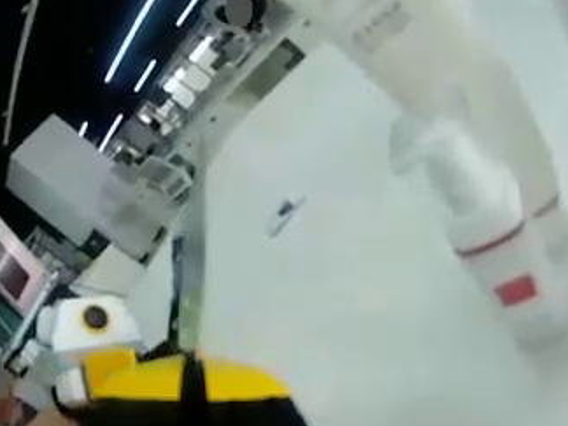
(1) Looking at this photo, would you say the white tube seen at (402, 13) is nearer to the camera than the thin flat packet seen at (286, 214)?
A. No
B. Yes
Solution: B
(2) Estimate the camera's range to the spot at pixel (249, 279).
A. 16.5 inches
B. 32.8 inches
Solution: A
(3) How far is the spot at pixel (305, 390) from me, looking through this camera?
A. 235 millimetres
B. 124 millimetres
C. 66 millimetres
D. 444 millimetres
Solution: A
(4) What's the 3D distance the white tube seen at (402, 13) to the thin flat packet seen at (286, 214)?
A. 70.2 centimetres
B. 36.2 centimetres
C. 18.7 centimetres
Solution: B
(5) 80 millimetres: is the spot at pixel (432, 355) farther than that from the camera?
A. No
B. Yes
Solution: B
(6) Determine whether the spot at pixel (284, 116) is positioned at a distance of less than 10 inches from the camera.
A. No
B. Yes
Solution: A
